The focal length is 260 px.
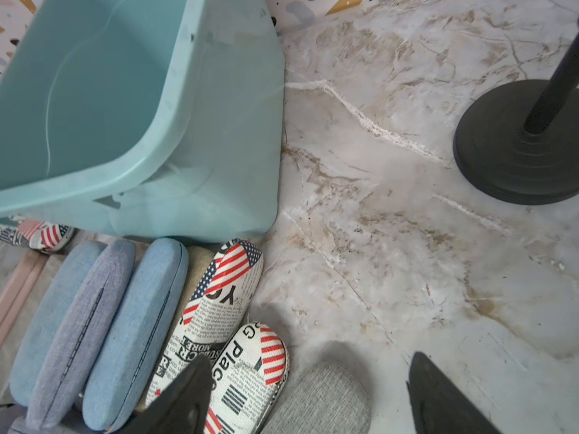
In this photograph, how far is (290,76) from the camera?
0.367 meters

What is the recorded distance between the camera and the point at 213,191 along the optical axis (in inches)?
7.89

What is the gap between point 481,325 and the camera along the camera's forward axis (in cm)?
19.2

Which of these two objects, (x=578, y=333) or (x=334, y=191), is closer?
(x=578, y=333)

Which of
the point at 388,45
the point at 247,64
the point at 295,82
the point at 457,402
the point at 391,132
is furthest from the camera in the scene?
the point at 295,82

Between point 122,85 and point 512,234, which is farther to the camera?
point 122,85

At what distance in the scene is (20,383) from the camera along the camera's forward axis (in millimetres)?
276

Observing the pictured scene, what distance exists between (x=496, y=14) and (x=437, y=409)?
0.381 metres

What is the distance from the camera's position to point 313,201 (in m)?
0.287

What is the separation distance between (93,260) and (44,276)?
0.121 m

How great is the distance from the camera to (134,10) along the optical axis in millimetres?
358

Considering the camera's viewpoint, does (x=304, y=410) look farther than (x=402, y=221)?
No

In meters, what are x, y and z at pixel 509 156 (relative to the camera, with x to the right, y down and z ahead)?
(0.188, -0.048, 0.208)

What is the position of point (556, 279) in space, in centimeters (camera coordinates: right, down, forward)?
(20.3, 4.4, 18.2)

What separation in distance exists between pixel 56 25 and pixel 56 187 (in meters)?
0.256

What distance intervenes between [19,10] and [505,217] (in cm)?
74.8

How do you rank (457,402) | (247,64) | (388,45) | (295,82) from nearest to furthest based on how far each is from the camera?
(457,402) → (247,64) → (388,45) → (295,82)

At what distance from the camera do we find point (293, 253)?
276 millimetres

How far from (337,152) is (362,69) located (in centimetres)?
11.3

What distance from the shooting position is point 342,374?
0.199 metres

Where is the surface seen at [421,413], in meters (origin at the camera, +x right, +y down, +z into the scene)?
(0.043, 0.060, 0.081)

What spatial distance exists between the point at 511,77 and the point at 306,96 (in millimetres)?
223

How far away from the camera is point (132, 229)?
0.867ft
